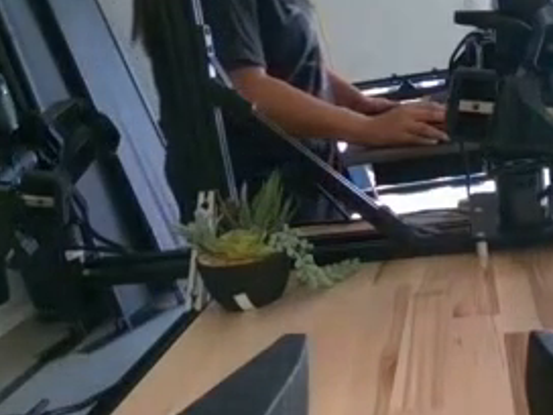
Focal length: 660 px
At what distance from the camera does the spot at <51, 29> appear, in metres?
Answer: 2.961
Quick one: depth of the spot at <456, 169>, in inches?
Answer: 42.7
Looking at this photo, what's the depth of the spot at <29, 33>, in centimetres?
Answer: 283.6
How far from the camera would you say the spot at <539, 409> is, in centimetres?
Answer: 9.2
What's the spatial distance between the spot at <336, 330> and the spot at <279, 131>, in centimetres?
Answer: 27.2
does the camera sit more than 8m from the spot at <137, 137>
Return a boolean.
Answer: false
